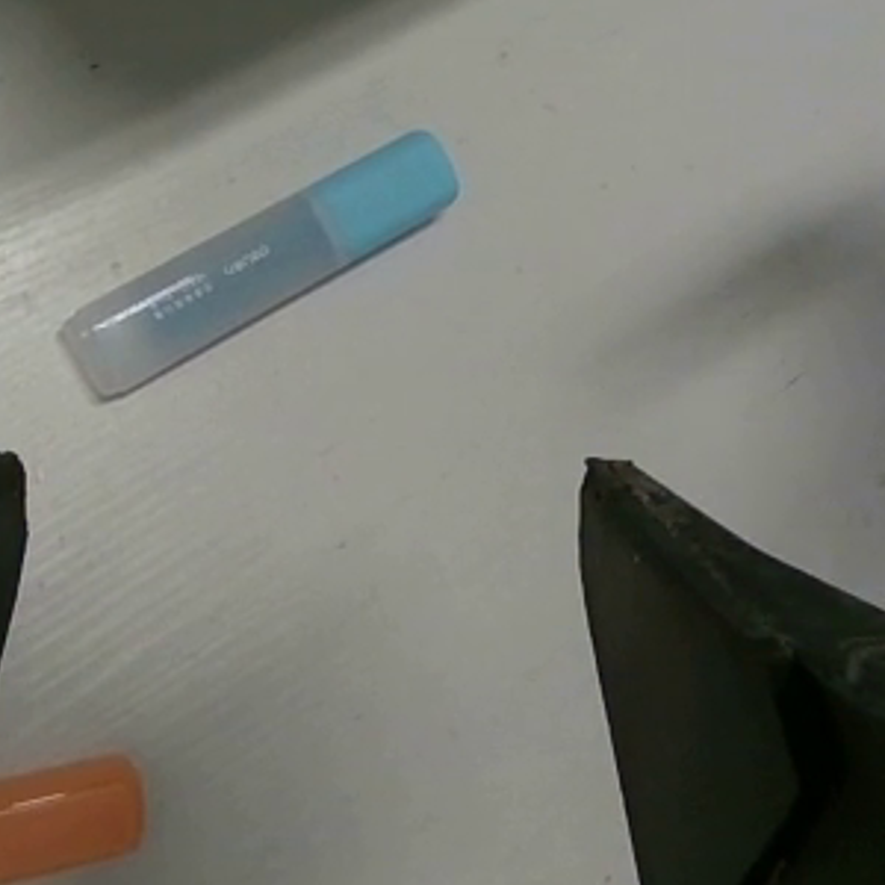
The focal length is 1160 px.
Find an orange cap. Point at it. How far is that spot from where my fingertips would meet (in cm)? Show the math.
Where the fingertips would meet: at (295, 484), depth ≈ 14.9 cm
Orange cap: at (69, 815), depth ≈ 26.8 cm
Forward = object depth − fingertip depth = 26.8 − 14.9 = 11.9 cm
Right of the fingertips ≈ -5.7 cm
Down from the fingertips ≈ 9.1 cm
Distance = √(forward² + right² + down²) = √(11.9² + (-5.7)² + 9.1²) = 16.0 cm
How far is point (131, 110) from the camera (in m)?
0.309
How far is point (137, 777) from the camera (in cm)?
27.8
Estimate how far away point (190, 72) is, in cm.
31.7
